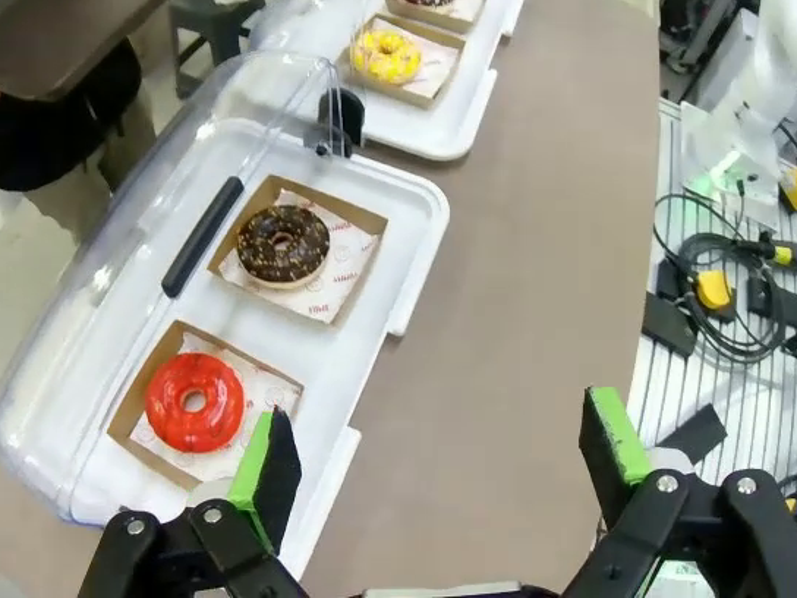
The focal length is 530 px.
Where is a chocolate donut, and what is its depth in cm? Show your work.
Pixel: (282, 245)
Opposite edges: (236, 246), (328, 246)
Size in the image = 328 − 236 = 92 px
True size ≈ 9.2 cm
Distance = focal length × true size / size in the image = 530 × 9.2 / 92 = 53.0 cm
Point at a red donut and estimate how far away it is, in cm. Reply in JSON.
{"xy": [204, 430], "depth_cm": 42.0}
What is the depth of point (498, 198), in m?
0.608
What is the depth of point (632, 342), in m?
0.534
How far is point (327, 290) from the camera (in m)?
0.526
